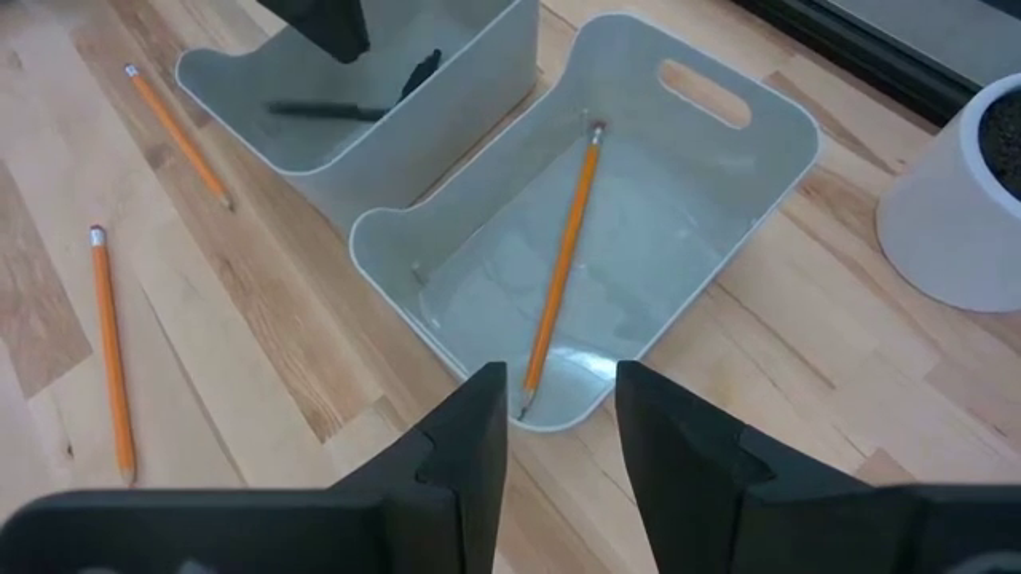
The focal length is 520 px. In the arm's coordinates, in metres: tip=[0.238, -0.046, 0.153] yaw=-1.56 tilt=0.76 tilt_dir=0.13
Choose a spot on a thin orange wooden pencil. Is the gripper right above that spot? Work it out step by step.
Thin orange wooden pencil: pixel (153, 102)
Going straight down, the gripper lands at: (568, 454)
Offset right in the picture: about -0.312 m
Offset up in the picture: about 0.261 m
Picture right, in the arm's axes = (cos(yaw), sin(yaw)) = (cos(-1.56), sin(-1.56)) = (0.011, -1.000)
Picture up, in the arm's axes = (-sin(yaw), cos(yaw)) = (1.000, 0.011)
Move = offset right * picture right + offset up * picture up = -0.312 * (0.011, -1.000) + 0.261 * (1.000, 0.011) = (0.258, 0.315) m
New position = tip + move = (0.238, -0.046) + (0.258, 0.315) = (0.496, 0.269) m
Length of the move = sqrt(0.258^2 + 0.315^2) = 0.407 m
Lined up (within 0.02 m)? 0.407 >= 0.02, so no
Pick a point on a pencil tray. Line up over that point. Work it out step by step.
Pencil tray: pixel (359, 166)
Going straight down, the gripper lands at: (568, 454)
Offset right in the picture: about -0.104 m
Offset up in the picture: about 0.139 m
Picture right, in the arm's axes = (cos(yaw), sin(yaw)) = (cos(-1.56), sin(-1.56)) = (0.011, -1.000)
Picture up, in the arm's axes = (-sin(yaw), cos(yaw)) = (1.000, 0.011)
Move = offset right * picture right + offset up * picture up = -0.104 * (0.011, -1.000) + 0.139 * (1.000, 0.011) = (0.138, 0.106) m
New position = tip + move = (0.238, -0.046) + (0.138, 0.106) = (0.376, 0.060) m
Length of the move = sqrt(0.138^2 + 0.106^2) = 0.174 m
Already lined up (within 0.02 m)? 0.174 >= 0.02, so no
